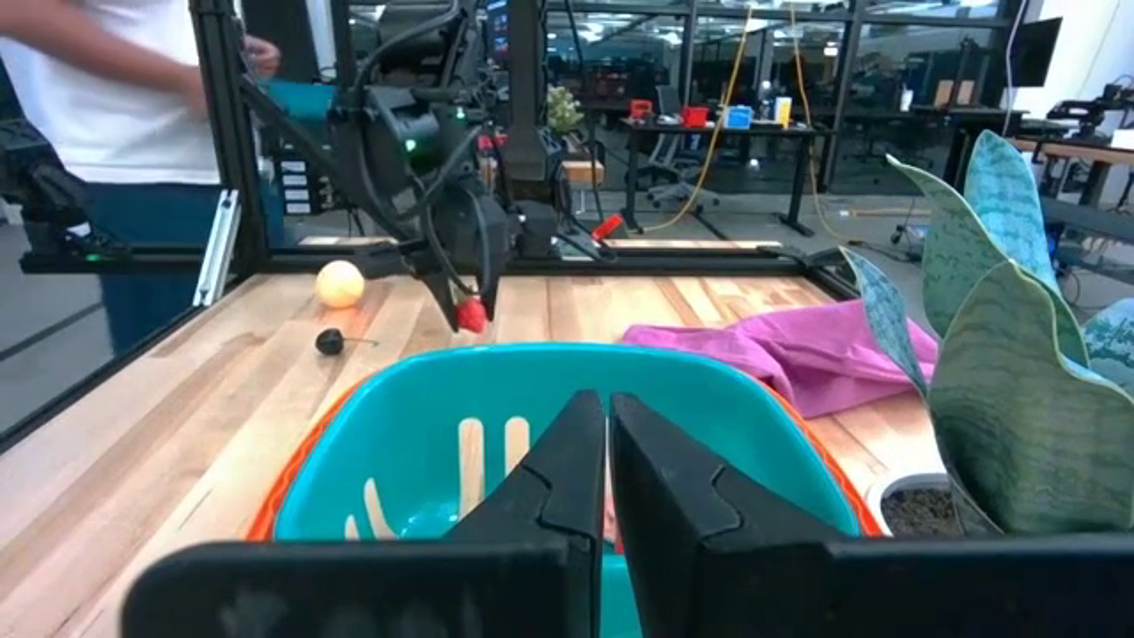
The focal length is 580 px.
How far away from the viewer does the basket at [367, 486] sit? In millimetres, please. A rough figure will do. -> 292 mm
30 mm wide hole, the ball pass or not
Yes or no? -> no
Let me know the depth of the ball. In millimetres, please. A rough figure will do. -> 629 mm
